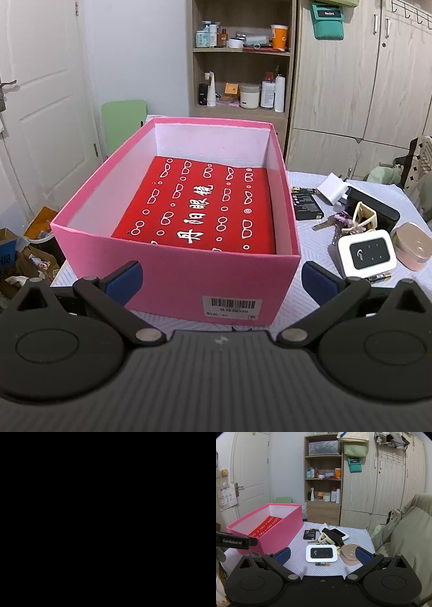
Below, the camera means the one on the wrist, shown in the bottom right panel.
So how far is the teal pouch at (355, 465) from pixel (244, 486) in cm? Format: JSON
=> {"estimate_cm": 151}
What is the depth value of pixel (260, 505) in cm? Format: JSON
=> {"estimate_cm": 151}
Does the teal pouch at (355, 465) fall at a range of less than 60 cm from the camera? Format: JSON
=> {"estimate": false}
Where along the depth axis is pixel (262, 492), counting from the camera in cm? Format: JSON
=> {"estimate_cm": 150}
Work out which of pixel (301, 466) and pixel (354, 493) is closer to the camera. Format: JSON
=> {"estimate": "pixel (354, 493)"}
